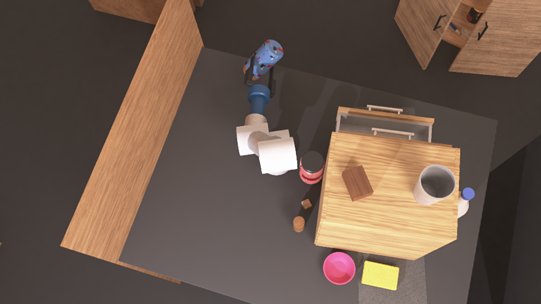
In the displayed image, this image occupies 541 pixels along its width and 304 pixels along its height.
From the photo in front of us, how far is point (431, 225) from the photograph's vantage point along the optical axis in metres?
1.134

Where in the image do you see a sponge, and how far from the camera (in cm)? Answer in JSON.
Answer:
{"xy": [380, 275], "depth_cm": 145.4}

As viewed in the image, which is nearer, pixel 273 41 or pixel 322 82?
pixel 273 41

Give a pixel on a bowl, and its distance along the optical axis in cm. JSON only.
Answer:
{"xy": [339, 268], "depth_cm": 149.1}

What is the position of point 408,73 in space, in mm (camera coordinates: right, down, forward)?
(760, -434, 2699)

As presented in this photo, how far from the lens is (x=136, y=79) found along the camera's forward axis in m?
1.338

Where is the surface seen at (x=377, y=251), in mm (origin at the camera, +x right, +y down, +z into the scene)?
(316, 296, 1452)

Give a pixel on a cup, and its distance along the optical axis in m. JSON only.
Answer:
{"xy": [434, 184], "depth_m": 1.145}

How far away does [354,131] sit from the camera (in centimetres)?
152.0

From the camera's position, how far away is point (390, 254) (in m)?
1.466

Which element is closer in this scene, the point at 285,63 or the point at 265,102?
the point at 265,102

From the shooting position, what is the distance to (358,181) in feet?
3.751

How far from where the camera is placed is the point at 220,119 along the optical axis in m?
1.672

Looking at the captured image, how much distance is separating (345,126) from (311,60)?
1302 millimetres

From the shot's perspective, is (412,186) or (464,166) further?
(464,166)

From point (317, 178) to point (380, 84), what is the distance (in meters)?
1.321

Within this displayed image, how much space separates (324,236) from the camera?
4.398 ft

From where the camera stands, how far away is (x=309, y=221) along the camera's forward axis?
1545 millimetres

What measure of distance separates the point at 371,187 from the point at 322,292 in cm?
48.6

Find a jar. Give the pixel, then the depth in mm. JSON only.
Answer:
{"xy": [265, 58], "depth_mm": 1565}

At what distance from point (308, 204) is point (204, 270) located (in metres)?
0.381
